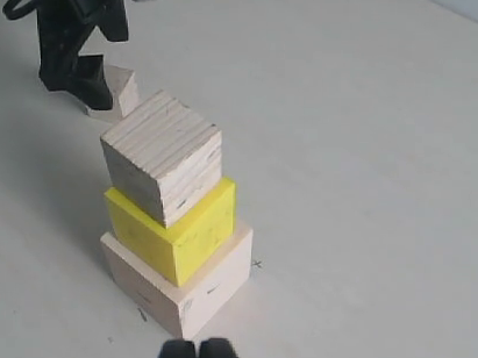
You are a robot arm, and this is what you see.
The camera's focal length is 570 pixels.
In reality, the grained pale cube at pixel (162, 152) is 6.7 cm wide.
